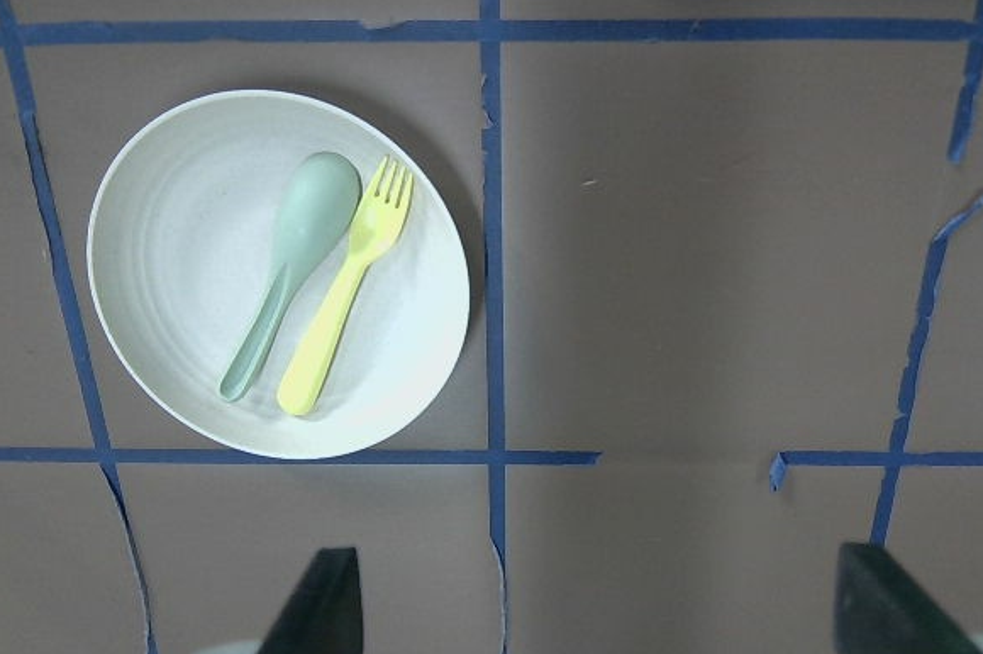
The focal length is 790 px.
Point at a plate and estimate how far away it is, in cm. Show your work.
Position in the image: (180, 222)
Opposite edges: (88, 274), (466, 274)
Size in the image = 466 - 88 = 378 px
Actual size ≈ 19.4 cm
Distance from the camera = focal length · actual size / size in the image = 790 · 19.4 / 378 = 40.5 cm
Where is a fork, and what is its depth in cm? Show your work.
Position in the image: (383, 202)
Opposite edges: (293, 413), (402, 165)
Size in the image = √((402 - 293)² + (413 - 165)²) = 271 px
Actual size ≈ 15.3 cm
Distance from the camera = focal length · actual size / size in the image = 790 · 15.3 / 271 = 44.6 cm
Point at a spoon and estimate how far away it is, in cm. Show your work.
Position in the image: (319, 200)
Opposite edges: (222, 395), (342, 156)
Size in the image = √((342 - 222)² + (395 - 156)²) = 267 px
Actual size ≈ 14.9 cm
Distance from the camera = focal length · actual size / size in the image = 790 · 14.9 / 267 = 44.1 cm
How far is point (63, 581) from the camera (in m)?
0.519
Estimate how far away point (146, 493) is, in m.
0.492
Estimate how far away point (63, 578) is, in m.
0.519
